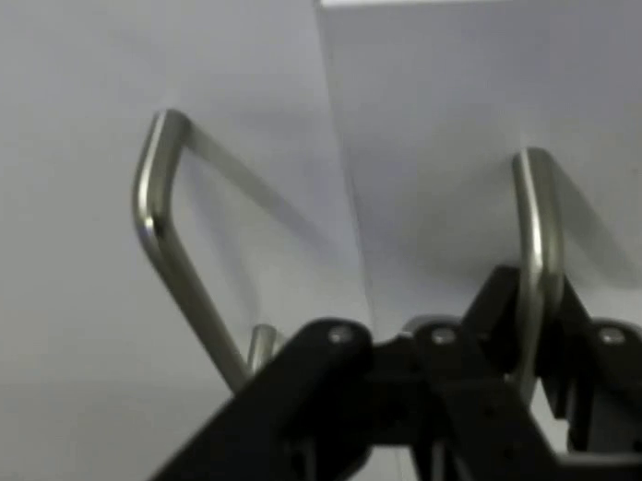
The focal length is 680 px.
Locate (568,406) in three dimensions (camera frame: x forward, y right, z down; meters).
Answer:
(0.132, 0.050, 0.034)

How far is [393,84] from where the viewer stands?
0.455 ft

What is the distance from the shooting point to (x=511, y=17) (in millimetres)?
123

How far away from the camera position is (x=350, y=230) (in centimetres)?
18.1

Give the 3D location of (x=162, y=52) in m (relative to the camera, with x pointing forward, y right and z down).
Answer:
(0.147, -0.033, -0.040)

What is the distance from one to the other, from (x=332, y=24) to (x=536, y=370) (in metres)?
0.075

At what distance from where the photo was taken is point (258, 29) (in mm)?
139

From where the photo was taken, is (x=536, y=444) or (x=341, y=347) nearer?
(x=536, y=444)

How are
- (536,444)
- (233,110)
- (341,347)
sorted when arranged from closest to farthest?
(536,444), (341,347), (233,110)

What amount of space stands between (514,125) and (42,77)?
10.6 centimetres

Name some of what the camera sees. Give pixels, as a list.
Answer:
- matching handle (194,284)

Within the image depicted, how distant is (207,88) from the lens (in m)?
0.152

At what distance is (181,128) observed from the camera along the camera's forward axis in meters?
0.159

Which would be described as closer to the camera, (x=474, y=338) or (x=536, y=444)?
(x=536, y=444)

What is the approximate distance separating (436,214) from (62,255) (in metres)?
0.107

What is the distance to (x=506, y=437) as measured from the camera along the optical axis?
90 mm

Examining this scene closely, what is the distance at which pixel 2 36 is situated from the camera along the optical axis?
6.05 inches
